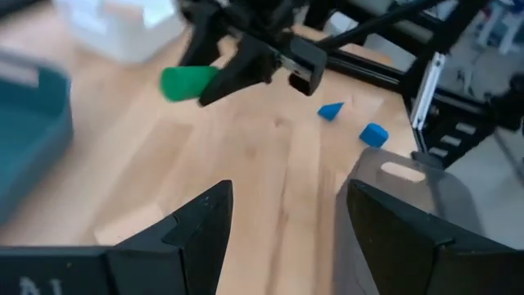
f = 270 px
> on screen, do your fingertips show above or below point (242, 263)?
above
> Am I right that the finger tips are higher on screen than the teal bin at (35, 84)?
no
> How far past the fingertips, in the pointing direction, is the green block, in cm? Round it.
about 13 cm
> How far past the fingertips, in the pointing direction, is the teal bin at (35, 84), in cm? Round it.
about 19 cm
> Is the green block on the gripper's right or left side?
left
